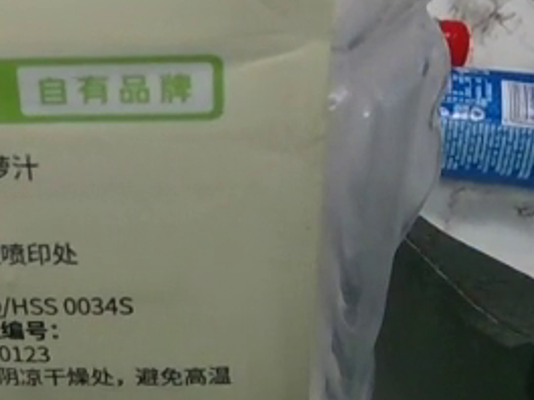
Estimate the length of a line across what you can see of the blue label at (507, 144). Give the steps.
True size: about 5.8 cm
Endpoints: (505, 185), (513, 74)
Size in pixels = sqrt((513 - 505)^2 + (185 - 74)^2) = 111 px
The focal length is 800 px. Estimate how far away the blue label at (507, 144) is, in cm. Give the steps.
Depth = focal length * true size / size in pixels = 800 * 5.8 / 111 = 41.8 cm
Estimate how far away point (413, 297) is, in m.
0.094
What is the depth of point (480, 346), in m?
0.074
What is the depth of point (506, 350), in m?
0.069
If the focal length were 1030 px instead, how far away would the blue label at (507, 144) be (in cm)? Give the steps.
Depth = focal length * true size / size in pixels = 1030 * 5.8 / 111 = 53.8 cm
